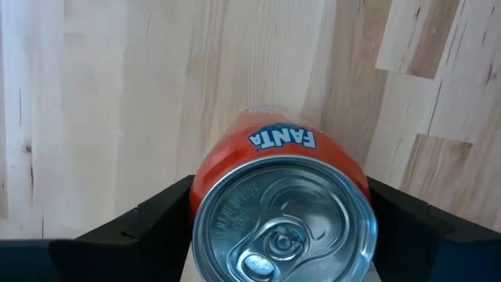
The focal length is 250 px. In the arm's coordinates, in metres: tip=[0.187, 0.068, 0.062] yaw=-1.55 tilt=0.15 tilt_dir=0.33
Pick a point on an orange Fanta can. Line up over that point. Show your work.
Orange Fanta can: at (274, 145)
Where the gripper would land: (275, 187)
Error right in the picture ≈ -0.001 m
Error up in the picture ≈ 0.026 m
Picture right, in the arm's axes = (cos(yaw), sin(yaw)) = (cos(-1.55), sin(-1.55)) = (0.021, -1.000)
Picture up, in the arm's axes = (-sin(yaw), cos(yaw)) = (1.000, 0.021)
Move = error right * picture right + error up * picture up = -0.001 * (0.021, -1.000) + 0.026 * (1.000, 0.021) = (0.026, 0.002) m
Goal = tip + move = (0.187, 0.068) + (0.026, 0.002) = (0.213, 0.070) m
Length of the move = sqrt(0.026^2 + 0.002^2) = 0.026 m
Lined up before moving (within 0.02 m)? 0.026 >= 0.02, so no
